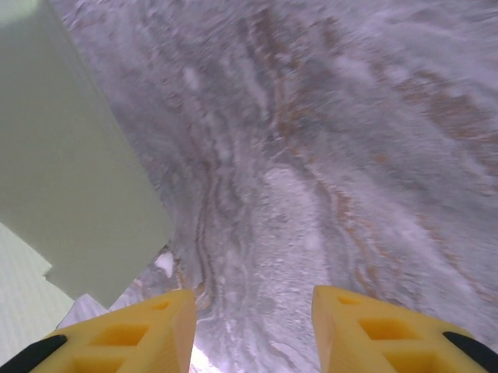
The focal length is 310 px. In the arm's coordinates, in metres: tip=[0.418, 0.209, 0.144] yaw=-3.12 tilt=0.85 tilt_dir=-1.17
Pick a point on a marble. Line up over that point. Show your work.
Marble: pixel (313, 137)
Going straight down, the gripper lands at: (326, 295)
Gap right in the image ≈ 0.002 m
Gap up in the image ≈ 0.114 m
Image right, in the arm's axes = (cos(yaw), sin(yaw)) = (cos(-3.12), sin(-3.12)) = (-1.000, -0.022)
Image up, in the arm's axes = (-sin(yaw), cos(yaw)) = (0.022, -1.000)
Move = gap right × image right + gap up × image up = 0.002 × (-1.000, -0.022) + 0.114 × (0.022, -1.000) = (0.001, -0.114) m
New position = tip + move = (0.418, 0.209) + (0.001, -0.114) = (0.419, 0.095) m
Length of the move = √(0.001² + (-0.114)²) = 0.114 m
Lined up before moving (within 0.02 m)? 0.114 ≥ 0.02, so no
